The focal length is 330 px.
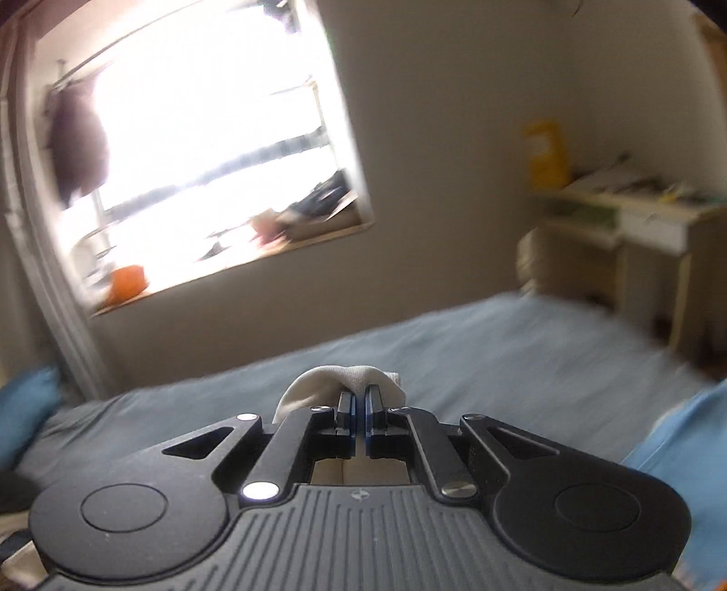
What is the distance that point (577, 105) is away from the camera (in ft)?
3.528

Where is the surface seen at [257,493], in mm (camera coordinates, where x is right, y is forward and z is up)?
(-19, 54, -34)

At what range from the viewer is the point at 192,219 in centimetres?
181.0

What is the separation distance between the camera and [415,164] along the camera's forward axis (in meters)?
1.182

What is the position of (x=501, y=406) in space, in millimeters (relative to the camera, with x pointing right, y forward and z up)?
(200, 439, -137)

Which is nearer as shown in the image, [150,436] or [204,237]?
[150,436]

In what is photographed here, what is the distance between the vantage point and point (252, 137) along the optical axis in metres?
1.697

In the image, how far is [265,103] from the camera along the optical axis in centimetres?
162.7

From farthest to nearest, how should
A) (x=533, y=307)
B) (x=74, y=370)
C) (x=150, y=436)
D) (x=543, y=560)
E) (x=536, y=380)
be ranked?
(x=74, y=370) → (x=533, y=307) → (x=150, y=436) → (x=536, y=380) → (x=543, y=560)

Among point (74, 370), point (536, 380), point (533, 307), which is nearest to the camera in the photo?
point (536, 380)

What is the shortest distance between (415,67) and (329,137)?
815 mm

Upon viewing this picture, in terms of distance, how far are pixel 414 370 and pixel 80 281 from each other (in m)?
1.589

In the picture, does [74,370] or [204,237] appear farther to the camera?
[204,237]

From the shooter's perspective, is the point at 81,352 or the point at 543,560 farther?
the point at 81,352

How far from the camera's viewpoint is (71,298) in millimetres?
1120

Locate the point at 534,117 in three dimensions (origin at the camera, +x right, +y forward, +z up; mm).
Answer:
(720, 1104, 802)

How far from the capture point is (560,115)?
43.13 inches

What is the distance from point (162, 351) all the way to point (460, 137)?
1555 mm

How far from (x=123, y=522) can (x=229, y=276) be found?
134.4 centimetres

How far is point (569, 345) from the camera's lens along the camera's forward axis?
1.705ft

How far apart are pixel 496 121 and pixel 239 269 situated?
3.902ft

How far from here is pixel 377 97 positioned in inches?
42.65

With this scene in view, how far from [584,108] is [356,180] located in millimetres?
1125
